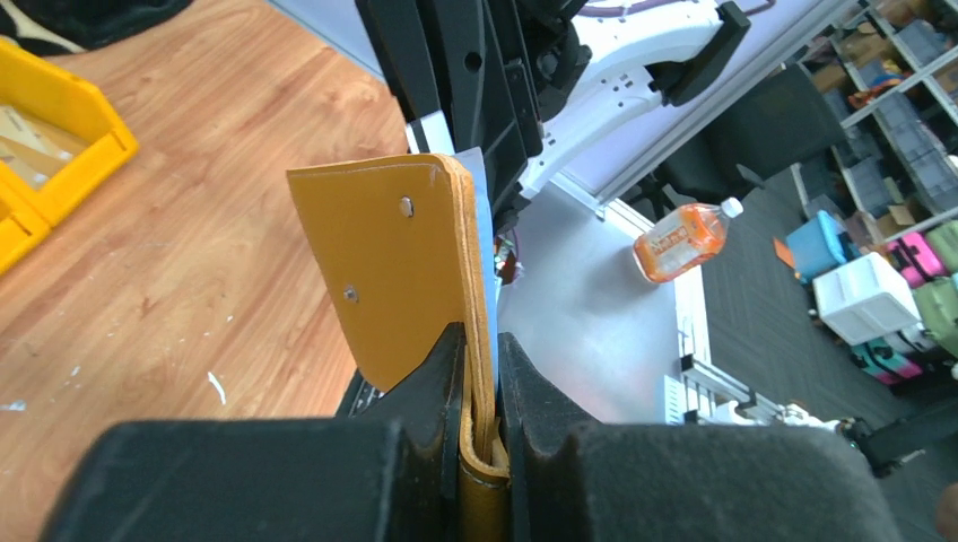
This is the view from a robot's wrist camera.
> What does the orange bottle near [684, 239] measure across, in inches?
Somewhere near 4.0 inches.
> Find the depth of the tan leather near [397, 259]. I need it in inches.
It's roughly 6.2 inches from the lens.
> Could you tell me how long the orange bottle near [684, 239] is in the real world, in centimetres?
It's 19.9 centimetres long.
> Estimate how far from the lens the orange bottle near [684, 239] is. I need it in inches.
It's about 33.4 inches away.
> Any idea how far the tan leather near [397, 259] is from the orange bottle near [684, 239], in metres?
It comes to 0.787 metres.
